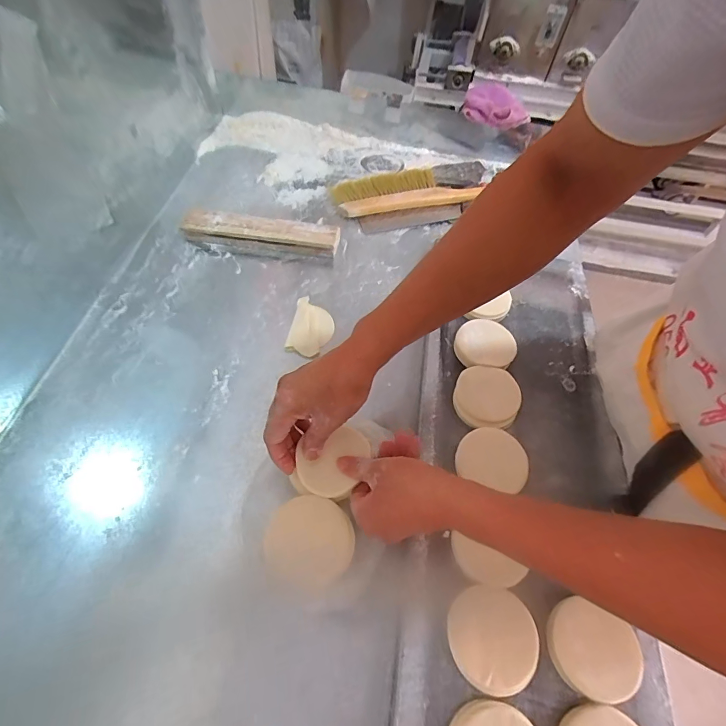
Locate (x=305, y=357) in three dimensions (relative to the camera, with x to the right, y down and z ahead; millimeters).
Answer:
(-87, -9, 585)

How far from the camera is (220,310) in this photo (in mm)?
628

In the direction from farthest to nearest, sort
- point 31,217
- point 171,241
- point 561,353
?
point 171,241 → point 561,353 → point 31,217

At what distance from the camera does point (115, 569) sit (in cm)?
42.2

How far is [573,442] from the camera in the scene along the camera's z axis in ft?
1.760

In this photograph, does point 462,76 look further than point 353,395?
Yes

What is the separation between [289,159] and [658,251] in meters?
2.193

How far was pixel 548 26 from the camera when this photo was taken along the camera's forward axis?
1.394 metres

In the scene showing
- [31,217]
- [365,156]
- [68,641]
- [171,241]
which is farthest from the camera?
[365,156]

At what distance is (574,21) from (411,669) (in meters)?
1.899

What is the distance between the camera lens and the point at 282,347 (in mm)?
600

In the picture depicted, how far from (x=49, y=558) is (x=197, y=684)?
212 mm

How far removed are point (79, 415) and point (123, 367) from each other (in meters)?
0.081

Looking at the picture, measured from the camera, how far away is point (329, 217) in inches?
30.09

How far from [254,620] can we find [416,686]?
6.83 inches

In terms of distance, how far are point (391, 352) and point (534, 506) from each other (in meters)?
0.185

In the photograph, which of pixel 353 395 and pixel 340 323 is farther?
pixel 340 323

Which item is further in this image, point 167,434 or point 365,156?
point 365,156

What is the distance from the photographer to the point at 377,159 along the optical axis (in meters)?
0.910

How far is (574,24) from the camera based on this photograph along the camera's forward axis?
1.357 meters

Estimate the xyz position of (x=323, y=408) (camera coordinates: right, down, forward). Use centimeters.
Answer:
(-3.9, 4.5, 38.3)

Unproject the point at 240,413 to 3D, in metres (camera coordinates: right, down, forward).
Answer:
(-0.167, 0.068, 0.530)

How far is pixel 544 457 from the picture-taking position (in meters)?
0.519
